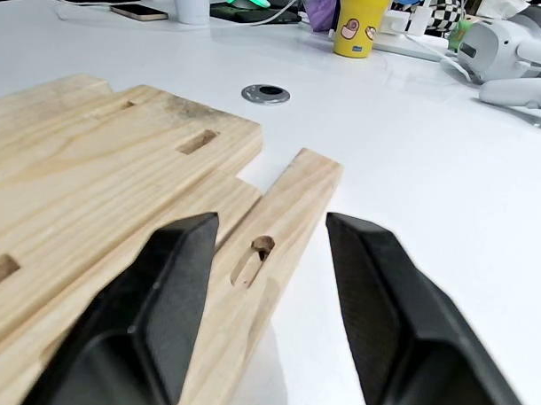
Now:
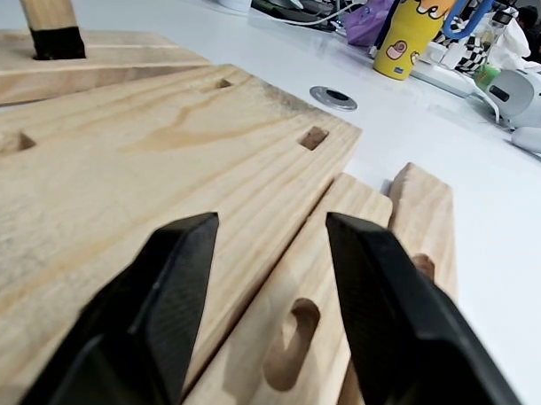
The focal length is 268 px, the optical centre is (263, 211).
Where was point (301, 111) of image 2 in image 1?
[198, 117]
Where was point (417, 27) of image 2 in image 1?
[364, 1]
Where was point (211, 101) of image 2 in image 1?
[102, 125]
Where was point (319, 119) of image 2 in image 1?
[215, 121]
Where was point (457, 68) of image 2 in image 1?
[430, 32]
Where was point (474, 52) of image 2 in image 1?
[447, 11]
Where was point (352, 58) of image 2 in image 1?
[312, 45]
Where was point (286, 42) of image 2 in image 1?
[238, 46]
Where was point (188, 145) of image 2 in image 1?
[57, 171]
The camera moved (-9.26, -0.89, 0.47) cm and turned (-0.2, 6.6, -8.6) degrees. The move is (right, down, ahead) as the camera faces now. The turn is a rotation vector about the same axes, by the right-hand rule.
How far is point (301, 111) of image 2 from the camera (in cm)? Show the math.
In image 1: (198, 117)
Lens distortion: small
Corrected for the turn = (198, 117) rotated by (0.2, -6.6, 8.6) degrees = (180, 102)
Disparity in x = 180 - 301 = -121 px
Pixels from centre = 180 - 263 = -83 px
Depth = (focal length · move right - pixels from centre · move ahead) / disparity = (268 · (-9.26) - (-83) · 0.47) / (-121) = (-2481.68 - (-39.01)) / (-121) = -2442.67 / (-121) = 20.2 cm
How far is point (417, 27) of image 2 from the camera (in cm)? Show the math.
In image 1: (364, 1)
Lens distortion: small
Corrected for the turn = (364, 1) rotated by (0.2, -6.6, 8.6) degrees = (359, 23)
Disparity in x = 359 - 417 = -58 px
Pixels from centre = 359 - 263 = 96 px
Depth = (focal length · move right - pixels from centre · move ahead) / disparity = (268 · (-9.26) - 96 · 0.47) / (-58) = (-2481.68 - 45.12) / (-58) = -2526.8 / (-58) = 43.6 cm
